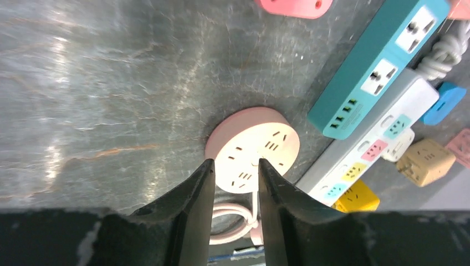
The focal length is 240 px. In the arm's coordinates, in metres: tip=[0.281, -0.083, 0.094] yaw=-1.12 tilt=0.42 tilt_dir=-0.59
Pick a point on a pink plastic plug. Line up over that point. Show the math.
Pink plastic plug: pixel (308, 12)
Going straight down, the gripper lands at: (199, 96)
Offset right in the image ≈ 0.090 m
Offset up in the image ≈ 0.065 m
Image right, in the arm's axes = (cos(yaw), sin(yaw)) = (cos(-1.12), sin(-1.12)) = (0.436, -0.900)
Image up, in the arm's axes = (-sin(yaw), cos(yaw)) = (0.900, 0.436)
Move = offset right × image right + offset up × image up = 0.090 × (0.436, -0.900) + 0.065 × (0.900, 0.436) = (0.098, -0.053) m
New position = tip + move = (0.281, -0.083) + (0.098, -0.053) = (0.379, -0.136) m
Distance to move = √(0.098² + (-0.053)²) = 0.111 m
Lined up already (within 0.02 m)? 0.111 ≥ 0.02, so no
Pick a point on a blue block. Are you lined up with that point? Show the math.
Blue block: pixel (453, 92)
Going straight down, the gripper lands at: (199, 96)
Offset right in the image ≈ 0.358 m
Offset up in the image ≈ -0.060 m
Image right, in the arm's axes = (cos(yaw), sin(yaw)) = (cos(-1.12), sin(-1.12)) = (0.436, -0.900)
Image up, in the arm's axes = (-sin(yaw), cos(yaw)) = (0.900, 0.436)
Move = offset right × image right + offset up × image up = 0.358 × (0.436, -0.900) + (-0.060) × (0.900, 0.436) = (0.102, -0.348) m
New position = tip + move = (0.281, -0.083) + (0.102, -0.348) = (0.383, -0.431) m
Distance to move = √(0.102² + (-0.348)²) = 0.363 m
Lined up (within 0.02 m)? 0.363 ≥ 0.02, so no
